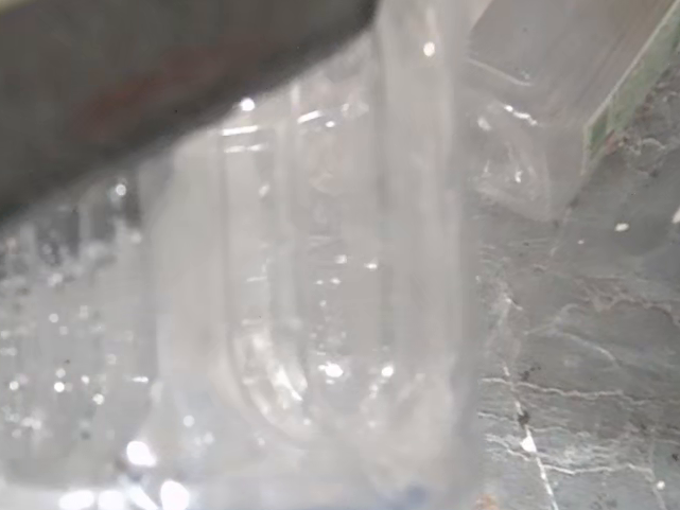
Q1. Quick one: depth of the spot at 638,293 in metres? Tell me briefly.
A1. Somewhere near 0.231 metres.

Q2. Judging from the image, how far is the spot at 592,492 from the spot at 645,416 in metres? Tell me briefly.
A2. Roughly 0.026 metres in a straight line.

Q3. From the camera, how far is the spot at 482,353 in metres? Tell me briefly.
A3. The camera is 0.243 metres from the spot at 482,353.

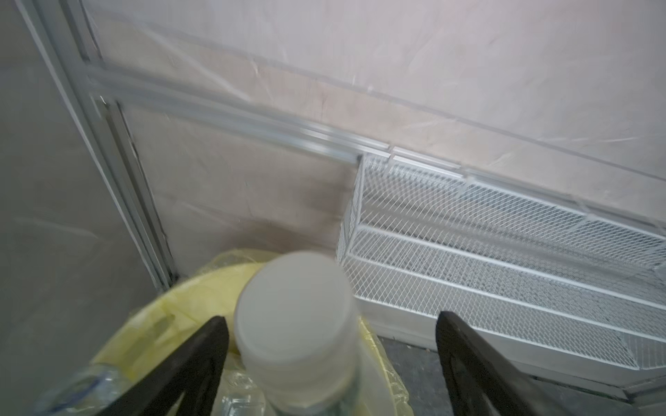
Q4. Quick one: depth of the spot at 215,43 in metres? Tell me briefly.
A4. Somewhere near 0.255 metres.

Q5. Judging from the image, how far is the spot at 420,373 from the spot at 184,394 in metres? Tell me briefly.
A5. Roughly 0.582 metres in a straight line.

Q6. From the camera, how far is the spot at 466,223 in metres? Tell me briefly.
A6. The camera is 0.336 metres from the spot at 466,223.

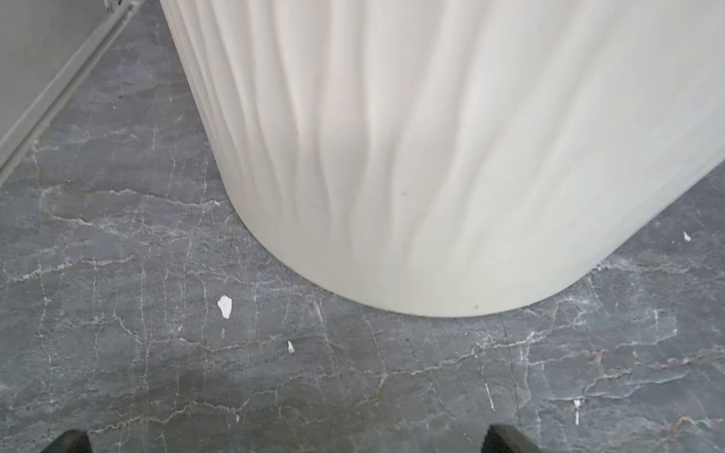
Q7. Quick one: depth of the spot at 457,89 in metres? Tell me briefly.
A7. Somewhere near 0.087 metres.

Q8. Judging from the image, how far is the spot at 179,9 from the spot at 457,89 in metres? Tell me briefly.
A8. Roughly 0.077 metres in a straight line.

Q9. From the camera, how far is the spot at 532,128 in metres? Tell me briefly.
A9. The camera is 0.095 metres from the spot at 532,128.

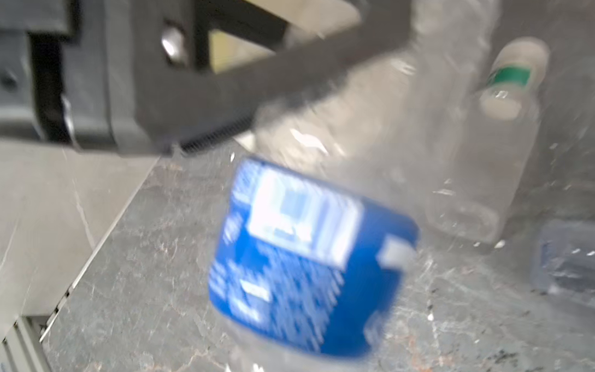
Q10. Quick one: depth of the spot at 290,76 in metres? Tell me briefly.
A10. Somewhere near 0.094 metres.

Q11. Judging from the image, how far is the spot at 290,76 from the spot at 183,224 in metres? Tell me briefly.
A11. Roughly 0.428 metres in a straight line.

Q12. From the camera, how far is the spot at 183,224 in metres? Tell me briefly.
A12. The camera is 0.487 metres from the spot at 183,224.

